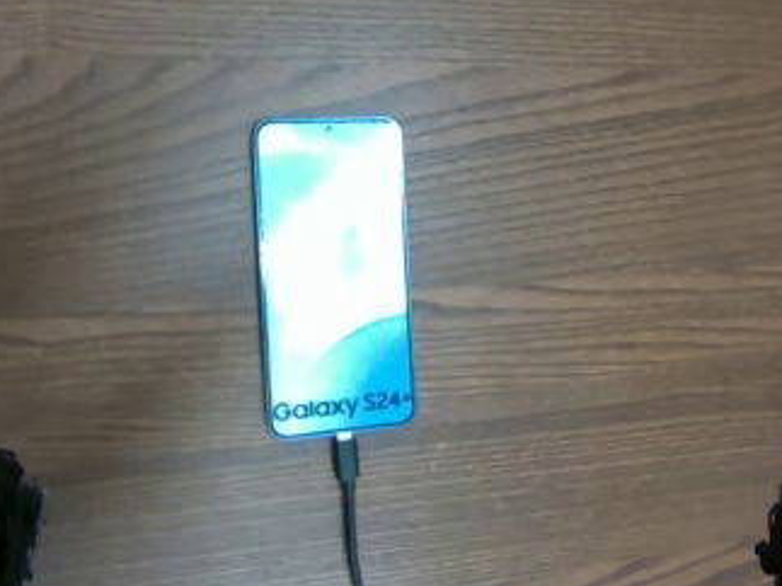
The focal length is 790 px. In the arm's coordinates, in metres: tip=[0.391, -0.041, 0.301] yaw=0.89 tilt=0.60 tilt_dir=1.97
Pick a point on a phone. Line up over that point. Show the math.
Phone: pixel (325, 158)
Spot straight below the gripper: (224, 320)
Gap right in the image ~ 0.048 m
Gap up in the image ~ 0.081 m
Image right, in the arm's axes = (cos(yaw), sin(yaw)) = (cos(0.89), sin(0.89)) = (0.629, 0.777)
Image up, in the arm's axes = (-sin(yaw), cos(yaw)) = (-0.777, 0.629)
Move = gap right * image right + gap up * image up = 0.048 * (0.629, 0.777) + 0.081 * (-0.777, 0.629) = (-0.033, 0.088) m
Target = tip + move = (0.391, -0.041) + (-0.033, 0.088) = (0.358, 0.047) m
Length of the move = sqrt((-0.033)**2 + 0.088**2) = 0.094 m
Lined up to begin with (within 0.02 m)? 0.094 >= 0.02, so no
